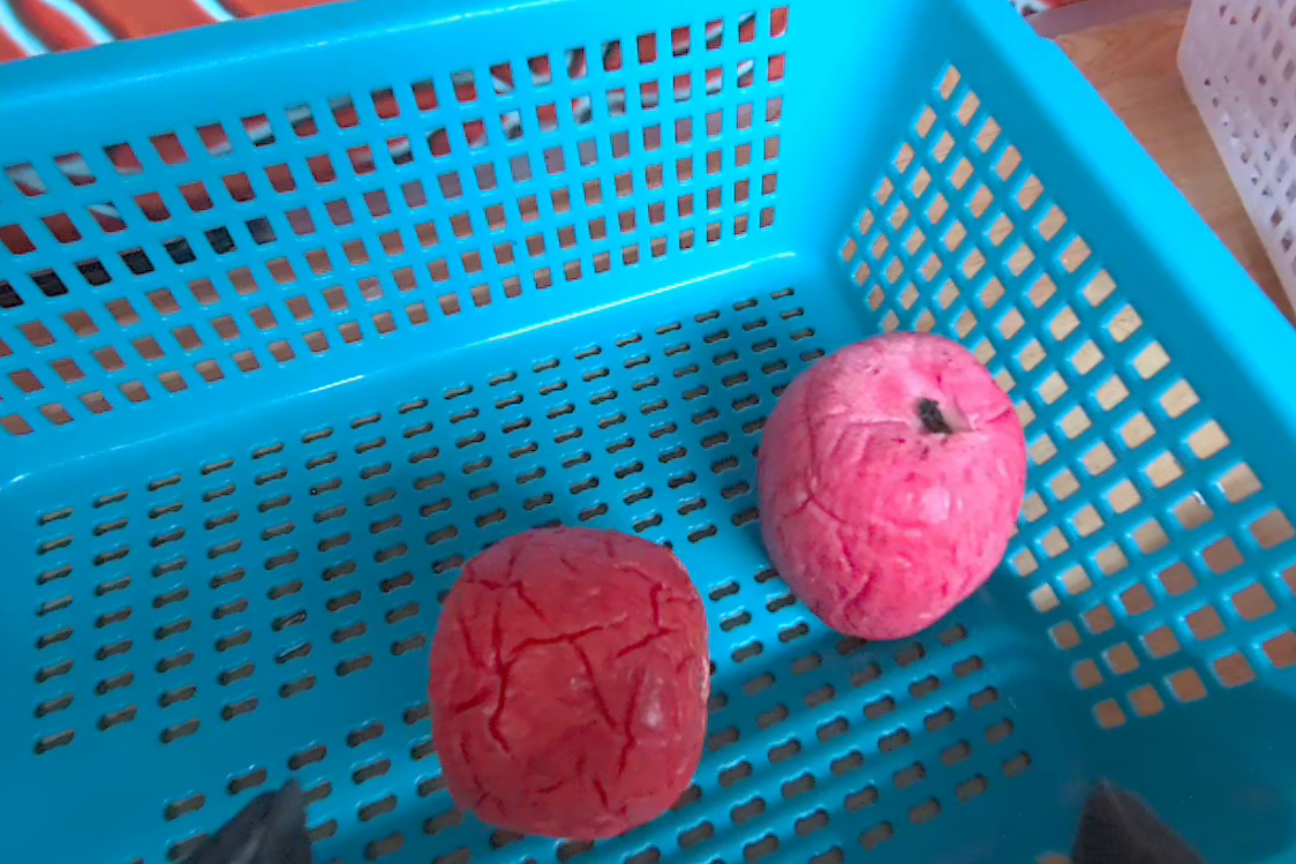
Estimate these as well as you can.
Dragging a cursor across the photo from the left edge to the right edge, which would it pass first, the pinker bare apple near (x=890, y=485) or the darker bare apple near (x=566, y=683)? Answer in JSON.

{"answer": "the darker bare apple"}

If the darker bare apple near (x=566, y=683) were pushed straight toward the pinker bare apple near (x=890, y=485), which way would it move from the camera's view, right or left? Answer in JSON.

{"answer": "right"}

